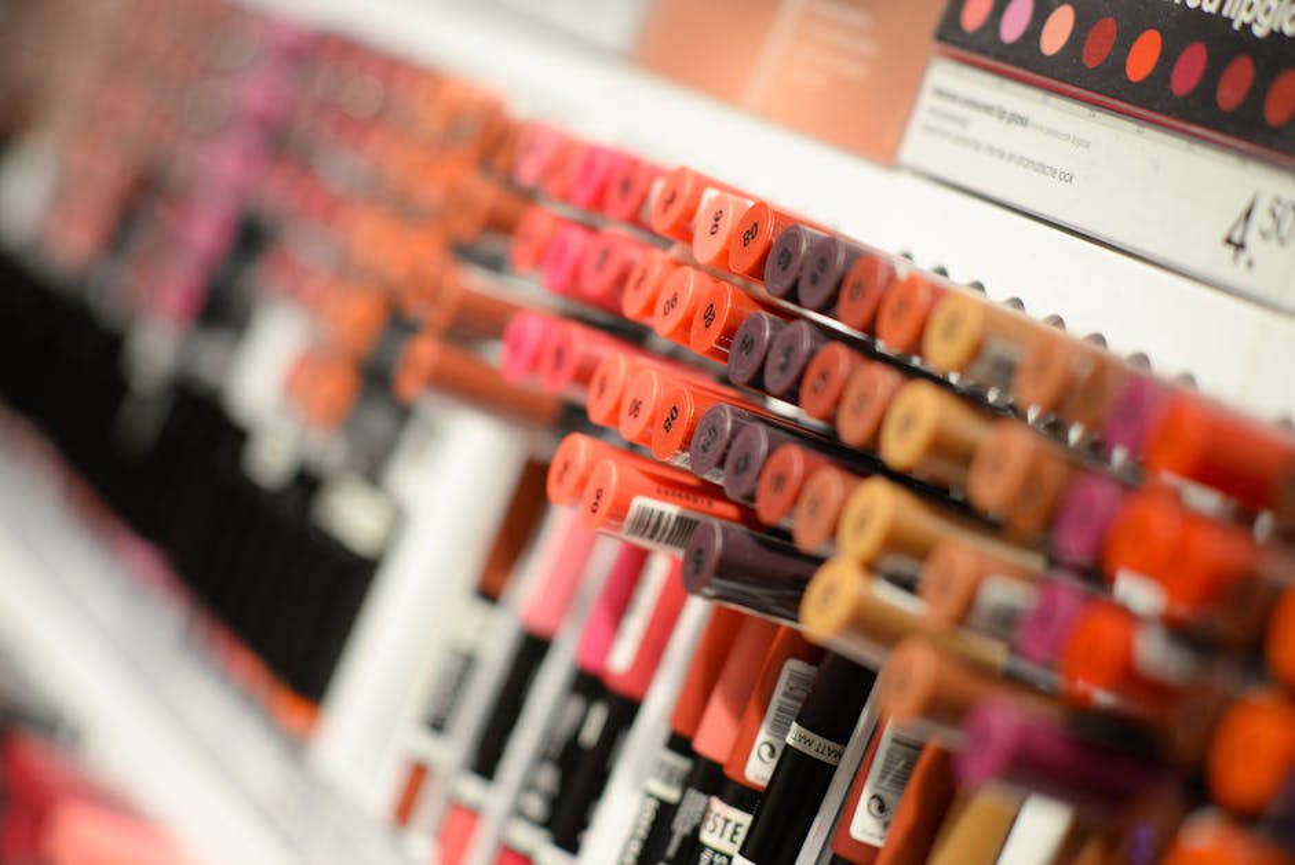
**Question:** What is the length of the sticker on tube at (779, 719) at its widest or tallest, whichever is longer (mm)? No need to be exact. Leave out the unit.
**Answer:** 31

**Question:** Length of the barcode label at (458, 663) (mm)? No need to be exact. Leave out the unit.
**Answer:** 42

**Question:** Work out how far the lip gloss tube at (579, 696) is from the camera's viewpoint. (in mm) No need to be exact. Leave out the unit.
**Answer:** 628

